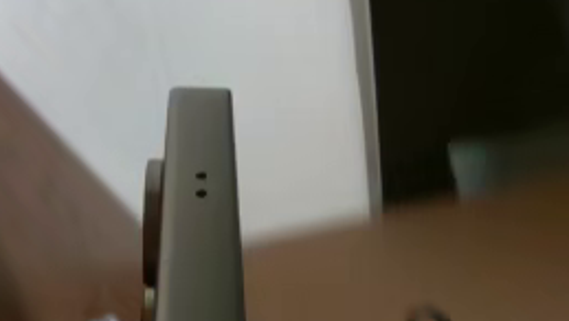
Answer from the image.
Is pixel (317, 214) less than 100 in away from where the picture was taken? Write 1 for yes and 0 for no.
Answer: 1
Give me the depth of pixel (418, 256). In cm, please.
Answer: 116.5
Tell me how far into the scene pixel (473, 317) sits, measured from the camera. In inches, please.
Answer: 43.8
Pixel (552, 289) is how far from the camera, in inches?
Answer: 43.8
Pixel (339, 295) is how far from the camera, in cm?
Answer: 116.1
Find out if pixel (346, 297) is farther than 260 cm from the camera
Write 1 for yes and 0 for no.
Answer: 0
